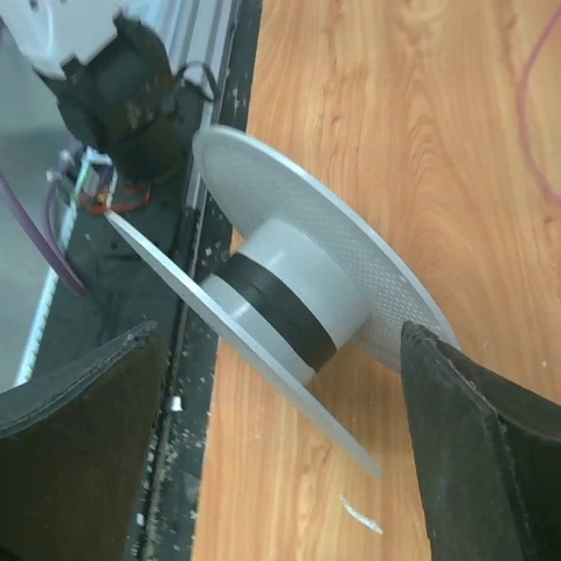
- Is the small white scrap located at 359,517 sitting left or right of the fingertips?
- Right.
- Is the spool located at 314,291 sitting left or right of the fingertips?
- Right.
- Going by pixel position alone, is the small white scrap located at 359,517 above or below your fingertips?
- Below.
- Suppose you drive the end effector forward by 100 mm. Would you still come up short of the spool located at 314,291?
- No.
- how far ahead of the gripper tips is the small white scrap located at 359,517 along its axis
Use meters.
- 0.006 m.
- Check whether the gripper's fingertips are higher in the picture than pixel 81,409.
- Yes.
